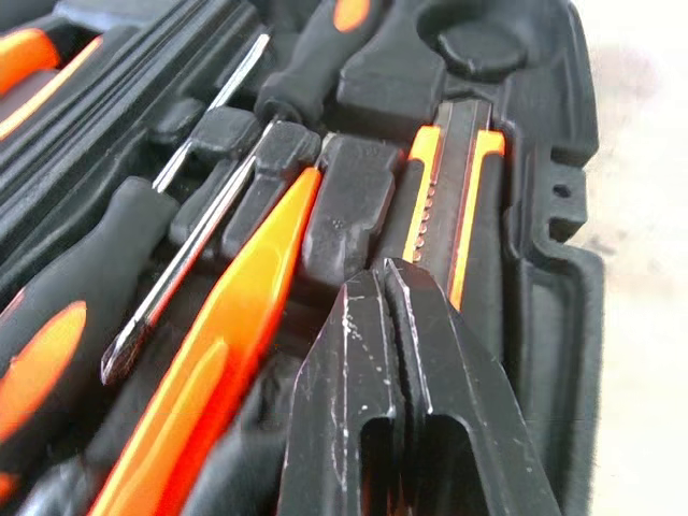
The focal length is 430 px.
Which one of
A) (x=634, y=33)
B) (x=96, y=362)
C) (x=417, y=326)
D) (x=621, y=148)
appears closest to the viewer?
(x=417, y=326)

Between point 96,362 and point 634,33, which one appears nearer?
point 96,362

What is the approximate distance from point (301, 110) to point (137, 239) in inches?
2.55

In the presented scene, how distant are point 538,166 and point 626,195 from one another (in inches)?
1.93

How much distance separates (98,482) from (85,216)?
0.221ft

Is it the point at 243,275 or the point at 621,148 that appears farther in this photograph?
the point at 621,148

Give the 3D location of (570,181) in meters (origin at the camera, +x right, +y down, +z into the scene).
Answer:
(0.061, -0.021, 0.113)

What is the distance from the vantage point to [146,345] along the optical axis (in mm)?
95

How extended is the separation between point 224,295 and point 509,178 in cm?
8.6

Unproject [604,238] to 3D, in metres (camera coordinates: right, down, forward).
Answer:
(0.081, -0.007, 0.131)

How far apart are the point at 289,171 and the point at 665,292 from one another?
4.43 inches

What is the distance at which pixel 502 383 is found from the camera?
62 mm

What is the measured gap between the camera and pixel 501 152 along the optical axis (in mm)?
129

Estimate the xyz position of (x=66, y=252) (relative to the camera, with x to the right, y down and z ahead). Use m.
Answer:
(-0.066, -0.002, 0.100)

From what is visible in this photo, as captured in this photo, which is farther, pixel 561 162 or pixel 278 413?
pixel 561 162

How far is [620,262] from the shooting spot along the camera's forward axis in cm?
12.5

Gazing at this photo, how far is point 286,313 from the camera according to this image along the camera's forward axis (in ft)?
0.351

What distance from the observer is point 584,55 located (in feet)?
0.488

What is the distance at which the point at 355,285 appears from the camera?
0.089m

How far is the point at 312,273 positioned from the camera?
10.8 centimetres

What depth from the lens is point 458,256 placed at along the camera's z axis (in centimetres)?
10.8

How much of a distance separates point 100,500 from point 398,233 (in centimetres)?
8.5

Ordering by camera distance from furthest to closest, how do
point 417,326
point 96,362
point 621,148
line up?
point 621,148
point 96,362
point 417,326
